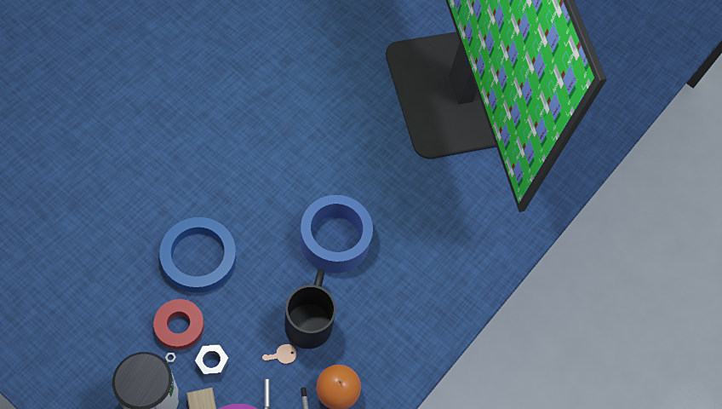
- Guess how far point column 374, row 172 is from the lens. (Unit: m) Number only.
= 1.41
- I'd like the distance from the camera to the key at column 283, row 354. (Unit: m) Number only.
= 1.28
- Which is the more faraway one, the monitor at column 512, row 77 or point column 370, row 164?
= point column 370, row 164
- How far is it from point column 464, row 15 over to the key at column 283, row 354 (m)? Number only.
= 0.55
